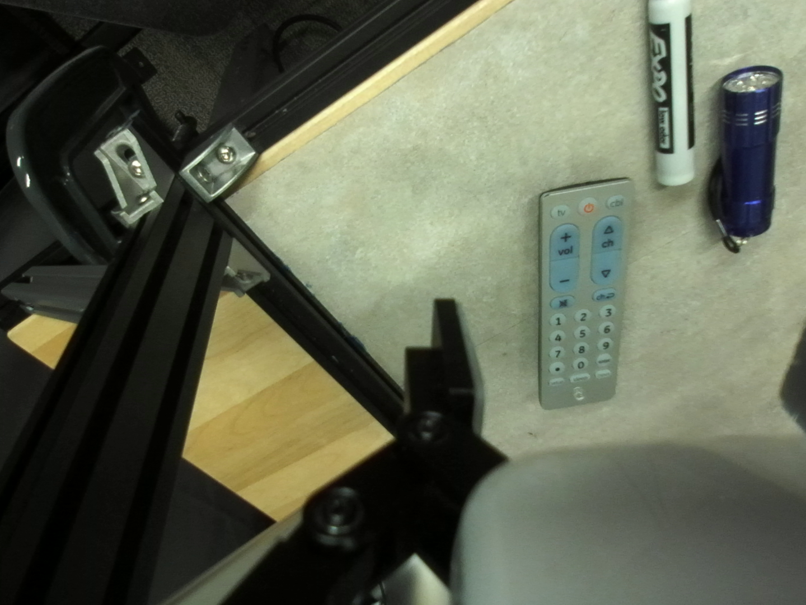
The scene depth at the remote is 339 mm.
The remote measures 48 mm across.
The camera's distance to the marker comes out to 280 mm.
